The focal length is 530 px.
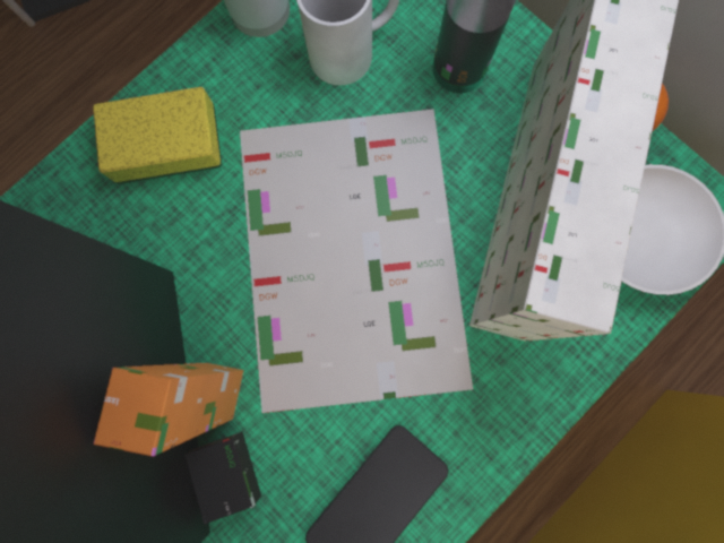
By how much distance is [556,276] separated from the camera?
344 mm

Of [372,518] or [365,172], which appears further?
[365,172]

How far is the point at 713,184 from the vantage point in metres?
0.550

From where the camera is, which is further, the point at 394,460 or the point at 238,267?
the point at 238,267

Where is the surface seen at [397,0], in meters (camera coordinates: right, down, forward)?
(0.036, -0.273, 0.530)

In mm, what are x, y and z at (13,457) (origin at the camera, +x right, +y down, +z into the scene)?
(-174, 93, 262)

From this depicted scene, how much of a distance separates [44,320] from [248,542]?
311 millimetres

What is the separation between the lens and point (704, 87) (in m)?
0.592

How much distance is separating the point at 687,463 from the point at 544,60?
756mm

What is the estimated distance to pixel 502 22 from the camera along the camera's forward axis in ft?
1.505

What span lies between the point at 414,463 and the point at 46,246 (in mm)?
363

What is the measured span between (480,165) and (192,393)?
1.192 ft

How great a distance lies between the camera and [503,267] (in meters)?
0.440

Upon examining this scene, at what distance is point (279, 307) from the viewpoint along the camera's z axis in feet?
1.766

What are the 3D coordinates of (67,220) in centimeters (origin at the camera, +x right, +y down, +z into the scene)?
(-31.1, -5.4, 55.7)

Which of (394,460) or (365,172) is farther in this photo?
(365,172)

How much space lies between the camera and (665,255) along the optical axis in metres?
0.535

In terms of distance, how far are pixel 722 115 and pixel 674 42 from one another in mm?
103

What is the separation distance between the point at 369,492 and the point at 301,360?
0.142 meters

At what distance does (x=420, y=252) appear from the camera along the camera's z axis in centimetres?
54.4

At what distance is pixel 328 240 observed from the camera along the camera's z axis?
0.548 metres
